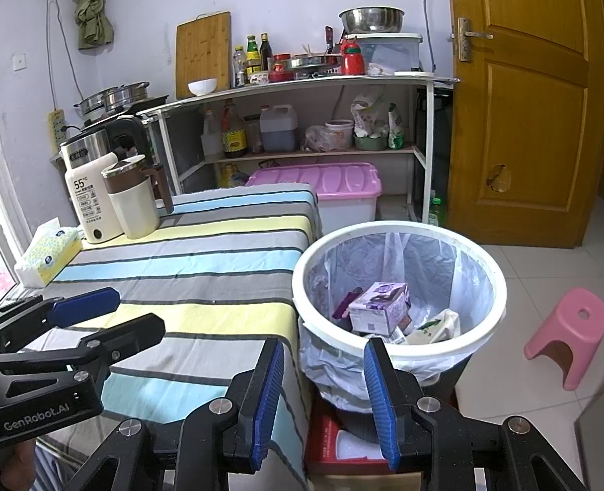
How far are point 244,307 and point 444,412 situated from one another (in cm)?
27.0

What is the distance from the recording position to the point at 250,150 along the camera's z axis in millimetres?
1431

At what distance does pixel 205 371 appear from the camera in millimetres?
246

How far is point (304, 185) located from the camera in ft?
2.00

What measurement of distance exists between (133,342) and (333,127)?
4.213 feet

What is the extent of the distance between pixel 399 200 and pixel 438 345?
143.8cm

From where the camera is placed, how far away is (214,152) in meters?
1.41

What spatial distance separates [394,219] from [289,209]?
1140 millimetres

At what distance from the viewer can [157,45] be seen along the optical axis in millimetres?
1290

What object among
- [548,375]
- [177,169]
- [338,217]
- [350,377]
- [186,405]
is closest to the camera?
[186,405]

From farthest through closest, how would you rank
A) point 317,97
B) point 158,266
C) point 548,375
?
point 317,97, point 548,375, point 158,266

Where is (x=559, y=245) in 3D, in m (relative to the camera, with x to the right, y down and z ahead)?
(1.293, -0.035, 1.139)

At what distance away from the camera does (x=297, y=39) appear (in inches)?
48.05

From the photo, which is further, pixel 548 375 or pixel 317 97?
pixel 317 97

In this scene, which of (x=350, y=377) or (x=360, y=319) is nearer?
(x=350, y=377)

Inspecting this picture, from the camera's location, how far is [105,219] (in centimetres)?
51.2

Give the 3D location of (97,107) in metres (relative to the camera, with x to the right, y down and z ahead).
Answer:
(-1.129, -0.781, 1.275)

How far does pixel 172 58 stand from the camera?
52.14 inches

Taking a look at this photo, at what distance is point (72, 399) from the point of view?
8.5cm

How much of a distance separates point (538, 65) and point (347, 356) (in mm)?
1327

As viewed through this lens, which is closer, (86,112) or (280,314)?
(280,314)

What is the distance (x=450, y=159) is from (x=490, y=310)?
104.4 centimetres

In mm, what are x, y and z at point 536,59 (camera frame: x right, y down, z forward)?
(900, -772, 769)
